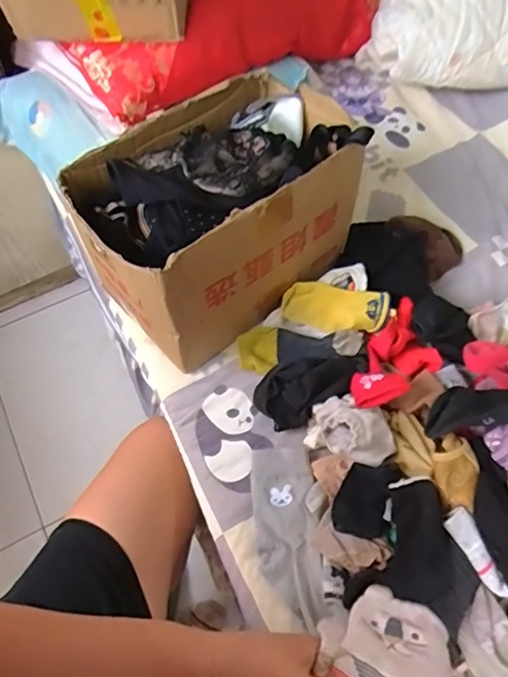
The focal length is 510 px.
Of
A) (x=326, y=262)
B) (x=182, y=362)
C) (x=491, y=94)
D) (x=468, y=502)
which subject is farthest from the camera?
(x=491, y=94)

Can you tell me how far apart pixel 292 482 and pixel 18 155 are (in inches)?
29.87

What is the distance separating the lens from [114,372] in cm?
116.2

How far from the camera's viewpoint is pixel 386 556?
518 millimetres

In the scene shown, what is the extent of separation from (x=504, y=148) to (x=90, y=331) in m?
0.905

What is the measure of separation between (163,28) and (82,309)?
644 mm

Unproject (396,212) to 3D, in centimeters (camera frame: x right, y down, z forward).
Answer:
(22.3, -19.7, 80.7)

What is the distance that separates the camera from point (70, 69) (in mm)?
820

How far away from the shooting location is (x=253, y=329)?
678mm

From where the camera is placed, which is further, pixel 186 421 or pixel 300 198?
pixel 186 421

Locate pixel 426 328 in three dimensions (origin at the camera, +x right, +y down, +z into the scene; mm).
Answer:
(218, -13, 650)

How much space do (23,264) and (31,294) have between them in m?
0.115

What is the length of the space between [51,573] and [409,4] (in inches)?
38.66

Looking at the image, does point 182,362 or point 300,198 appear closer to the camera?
point 300,198

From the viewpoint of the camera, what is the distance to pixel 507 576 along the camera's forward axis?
0.490 meters

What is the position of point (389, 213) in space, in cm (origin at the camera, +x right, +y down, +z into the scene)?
(21.2, -19.5, 80.4)

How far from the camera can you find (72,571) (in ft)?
1.814

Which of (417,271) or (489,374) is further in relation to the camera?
(417,271)

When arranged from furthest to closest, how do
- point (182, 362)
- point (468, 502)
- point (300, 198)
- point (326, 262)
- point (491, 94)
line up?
point (491, 94)
point (326, 262)
point (182, 362)
point (300, 198)
point (468, 502)

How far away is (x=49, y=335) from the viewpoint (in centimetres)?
118.0

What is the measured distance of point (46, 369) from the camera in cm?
115.7

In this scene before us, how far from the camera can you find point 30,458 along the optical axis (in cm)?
113.3

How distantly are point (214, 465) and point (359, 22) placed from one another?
843 millimetres
